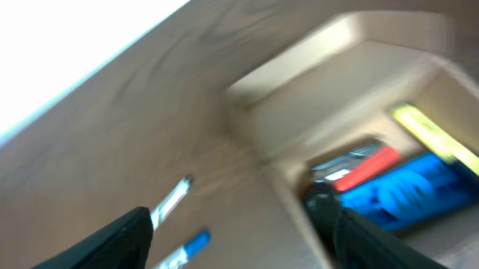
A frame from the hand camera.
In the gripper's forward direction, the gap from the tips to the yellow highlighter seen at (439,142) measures 15.7 centimetres.
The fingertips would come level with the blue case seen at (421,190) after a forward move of 13.2 centimetres.
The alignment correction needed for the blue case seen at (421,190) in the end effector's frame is 19.1 centimetres to the right and 9.3 centimetres down.
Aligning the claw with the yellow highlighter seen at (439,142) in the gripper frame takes 21.2 centimetres to the right and 4.8 centimetres down.
